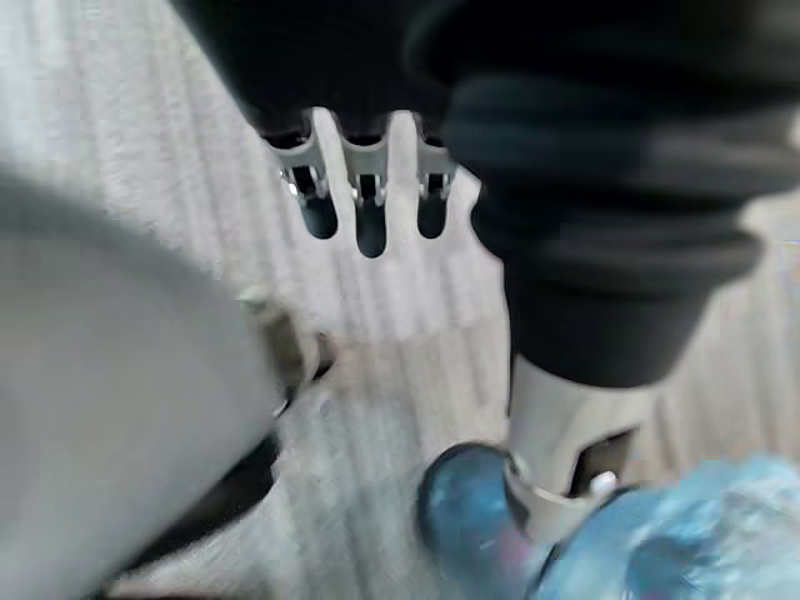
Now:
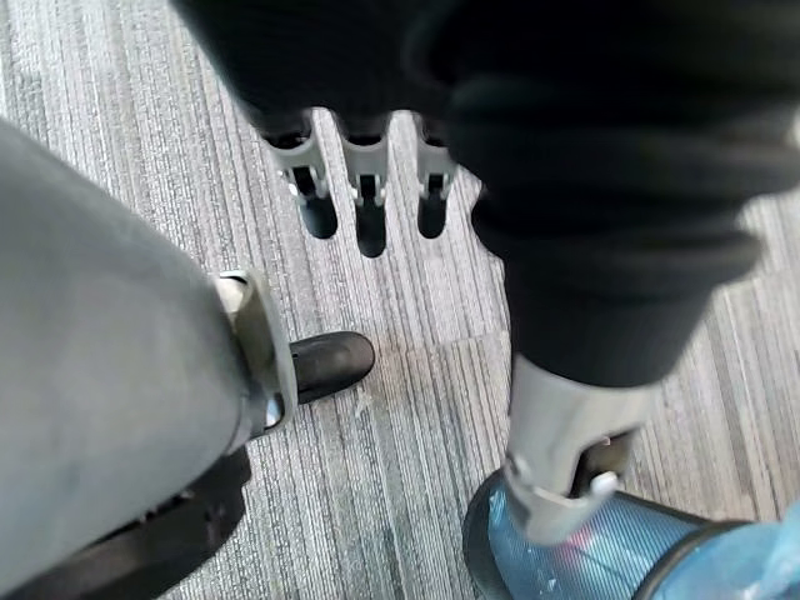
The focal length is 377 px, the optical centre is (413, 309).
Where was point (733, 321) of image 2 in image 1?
hidden
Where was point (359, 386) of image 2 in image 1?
[320, 380]
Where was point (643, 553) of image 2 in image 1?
hidden
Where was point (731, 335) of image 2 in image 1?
hidden
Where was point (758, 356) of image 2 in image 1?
hidden
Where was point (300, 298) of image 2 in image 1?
hidden
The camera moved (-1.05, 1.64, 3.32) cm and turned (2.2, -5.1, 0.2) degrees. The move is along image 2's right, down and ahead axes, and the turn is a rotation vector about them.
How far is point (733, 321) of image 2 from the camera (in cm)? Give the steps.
Same point in image 1: hidden, so can't triangulate
Estimated depth ~ 59.6 cm
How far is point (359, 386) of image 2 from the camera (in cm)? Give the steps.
Same point in image 1: (320, 380)
Lens distortion: small
Without the rotation = (320, 380) rotated by (-2.2, 5.1, -0.2) degrees = (355, 394)
Parallax in y = 394 - 386 = 8 px, too small to triangulate
Estimated depth ~ 42.6 cm
